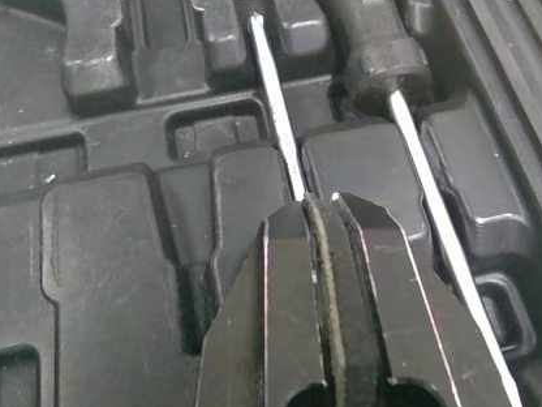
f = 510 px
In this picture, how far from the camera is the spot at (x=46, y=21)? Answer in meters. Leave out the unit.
0.132

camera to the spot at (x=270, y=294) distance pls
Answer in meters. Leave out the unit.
0.069

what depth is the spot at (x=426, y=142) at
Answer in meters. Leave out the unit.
0.107

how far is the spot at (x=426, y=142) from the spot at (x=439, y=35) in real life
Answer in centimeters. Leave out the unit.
2.9

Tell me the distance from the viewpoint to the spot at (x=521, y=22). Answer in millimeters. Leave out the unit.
107

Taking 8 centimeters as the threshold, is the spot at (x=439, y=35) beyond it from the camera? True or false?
true

